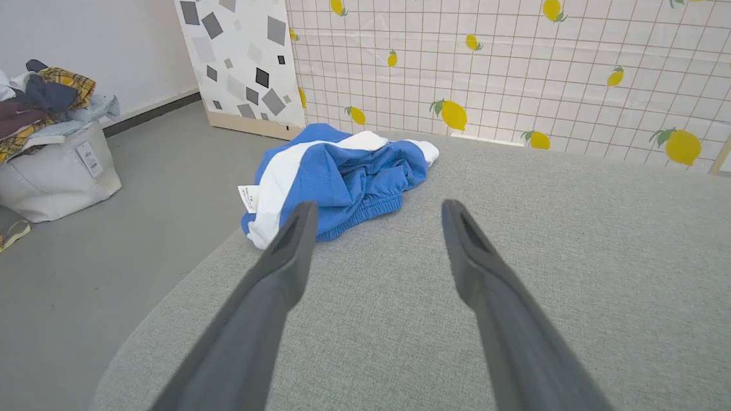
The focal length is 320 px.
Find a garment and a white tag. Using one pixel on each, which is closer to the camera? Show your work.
Garment: at (349, 181), depth: about 34.0 cm
White tag: at (86, 153), depth: about 98.2 cm
Depths: 34.0 < 98.2
Answer: garment
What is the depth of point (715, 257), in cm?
26.6
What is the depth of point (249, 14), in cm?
110.6
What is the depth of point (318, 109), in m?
1.214
